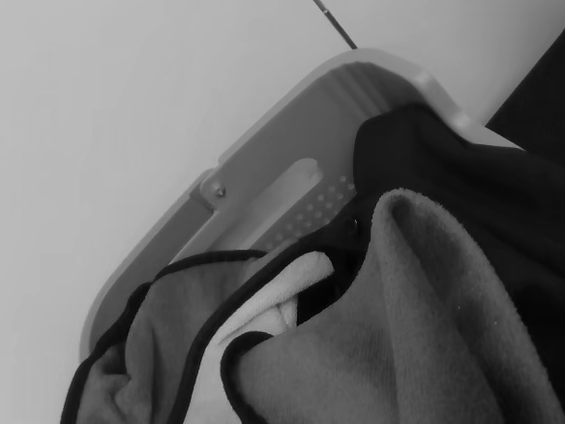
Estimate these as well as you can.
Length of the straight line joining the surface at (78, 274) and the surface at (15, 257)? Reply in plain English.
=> As the crow flies, the surface at (78, 274) to the surface at (15, 257) is 4.5 cm.
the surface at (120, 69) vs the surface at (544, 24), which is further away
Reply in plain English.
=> Of the surface at (120, 69) and the surface at (544, 24), the one farther from the camera is the surface at (544, 24).
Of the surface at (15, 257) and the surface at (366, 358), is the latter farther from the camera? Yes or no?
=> no
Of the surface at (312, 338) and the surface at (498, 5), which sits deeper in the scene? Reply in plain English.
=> Comparing the surface at (312, 338) with the surface at (498, 5), the object at greater depth is the surface at (498, 5).
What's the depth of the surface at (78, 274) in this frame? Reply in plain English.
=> The scene depth at the surface at (78, 274) is 44.8 cm.
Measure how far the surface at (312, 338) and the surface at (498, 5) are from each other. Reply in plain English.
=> The actual distance between the surface at (312, 338) and the surface at (498, 5) is close to 41.0 cm.
